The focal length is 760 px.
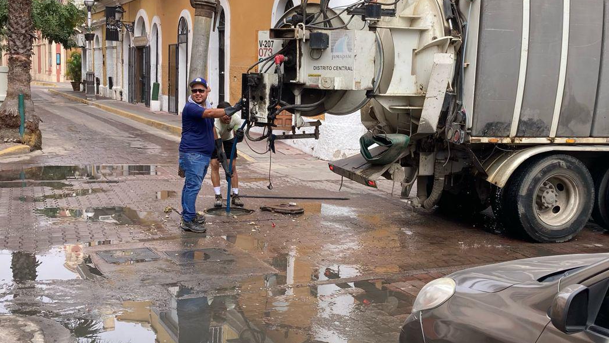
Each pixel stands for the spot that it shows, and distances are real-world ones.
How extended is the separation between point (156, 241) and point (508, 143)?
4.22 meters

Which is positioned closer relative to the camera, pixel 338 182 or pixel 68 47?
pixel 338 182

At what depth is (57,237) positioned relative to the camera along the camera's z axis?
8667mm

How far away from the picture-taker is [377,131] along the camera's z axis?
984 centimetres

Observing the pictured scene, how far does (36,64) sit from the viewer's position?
8120 cm

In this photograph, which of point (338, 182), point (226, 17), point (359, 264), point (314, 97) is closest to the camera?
point (359, 264)

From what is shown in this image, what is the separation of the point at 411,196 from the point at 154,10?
69.5ft

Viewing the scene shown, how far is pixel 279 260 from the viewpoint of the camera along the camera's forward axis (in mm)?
7993

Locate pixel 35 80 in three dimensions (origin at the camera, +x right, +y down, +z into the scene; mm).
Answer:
(-25791, -8711, 74000)

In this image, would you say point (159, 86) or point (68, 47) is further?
point (68, 47)

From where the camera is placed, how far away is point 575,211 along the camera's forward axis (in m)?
9.17

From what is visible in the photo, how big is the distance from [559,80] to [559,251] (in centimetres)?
201

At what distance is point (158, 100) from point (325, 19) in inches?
827

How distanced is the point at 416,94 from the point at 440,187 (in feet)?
4.05

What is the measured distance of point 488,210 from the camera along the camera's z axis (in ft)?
37.7

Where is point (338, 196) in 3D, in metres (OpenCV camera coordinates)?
(0.54, 0.39, 12.02)

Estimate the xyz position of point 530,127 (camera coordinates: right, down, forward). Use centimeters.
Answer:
(267, -52, 884)

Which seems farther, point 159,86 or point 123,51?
point 123,51

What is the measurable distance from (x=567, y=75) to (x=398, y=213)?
312 centimetres

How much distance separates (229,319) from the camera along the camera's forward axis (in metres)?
6.03

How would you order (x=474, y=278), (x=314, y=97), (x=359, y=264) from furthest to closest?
1. (x=314, y=97)
2. (x=359, y=264)
3. (x=474, y=278)

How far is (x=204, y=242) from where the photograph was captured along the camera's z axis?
8.67m

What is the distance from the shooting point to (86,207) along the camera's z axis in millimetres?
10492
